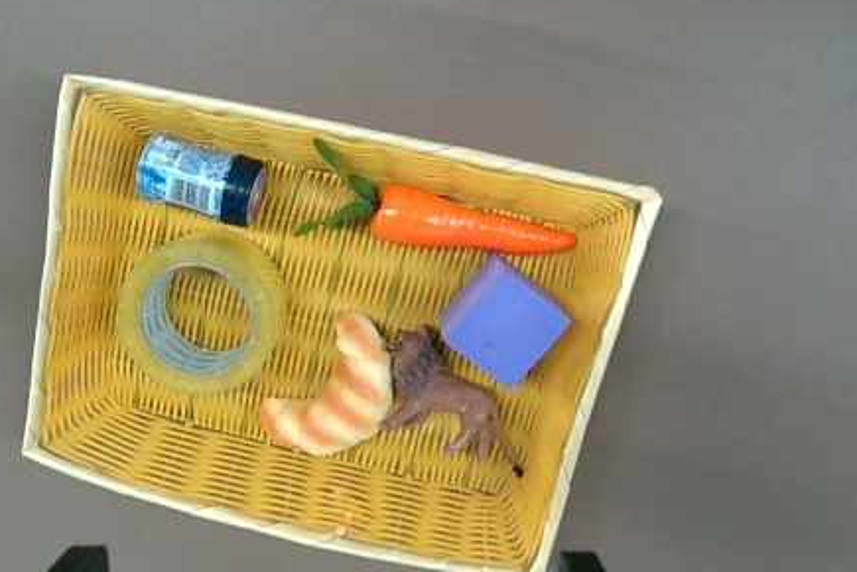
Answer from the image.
Would choosing the tape be an error if the request was for whichever of the tape and the carrot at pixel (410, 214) is further left in the image?

no

When the tape is pulled away from the carrot, which side of the tape goes last, left or right?

right

If this photo were rotated 180 degrees, which would then sit nearer the bottom edge, the carrot or the tape?

the carrot

